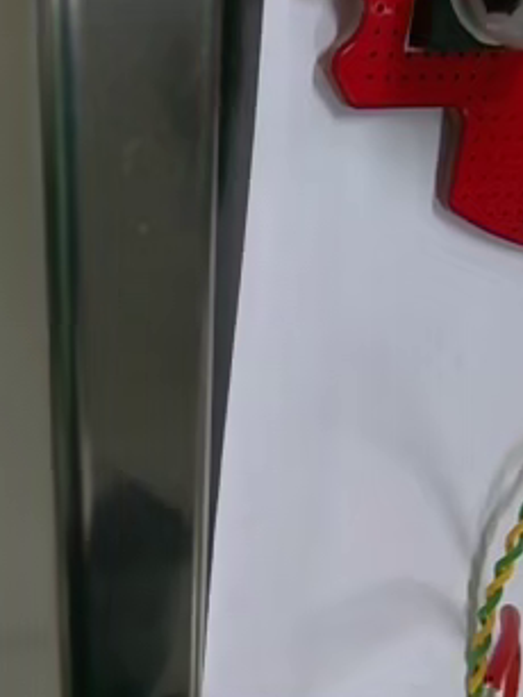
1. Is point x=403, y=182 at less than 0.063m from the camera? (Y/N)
N
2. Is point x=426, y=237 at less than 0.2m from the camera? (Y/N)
Y
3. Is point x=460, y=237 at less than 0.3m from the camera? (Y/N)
Y
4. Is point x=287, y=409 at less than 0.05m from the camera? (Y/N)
N
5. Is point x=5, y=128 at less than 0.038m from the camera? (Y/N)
N
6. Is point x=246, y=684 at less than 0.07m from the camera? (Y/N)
N
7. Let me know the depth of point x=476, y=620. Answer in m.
I'd estimate 0.146m.
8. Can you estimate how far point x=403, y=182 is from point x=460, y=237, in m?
Just about 0.012m.
